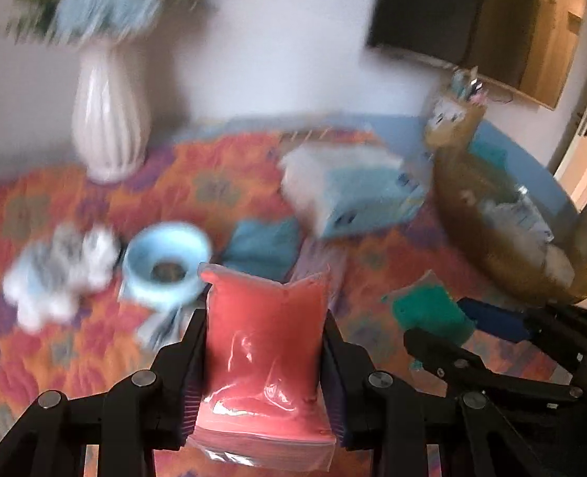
**Question:** Of the light blue bowl at (167,263) and the green pouch at (432,310), which has the smaller depth?
(1) the light blue bowl (2) the green pouch
**Answer:** 2

**Question:** Report the depth value at the white plush toy at (60,273).
(1) 7.1cm (2) 19.0cm (3) 4.3cm (4) 11.6cm
**Answer:** 2

**Question:** Compute the depth of the surface at (532,248) in camera coordinates.
(1) 27.8cm (2) 19.6cm
**Answer:** 1

**Question:** Need depth of the surface at (384,408) from the camera.
(1) 6.9cm (2) 4.4cm
**Answer:** 1

**Question:** Is the surface at (506,220) in excess of 10cm from the lens?
(1) No (2) Yes
**Answer:** 2

**Question:** I'm checking: the surface at (253,35) further than 22cm from the camera?
(1) No (2) Yes
**Answer:** 2

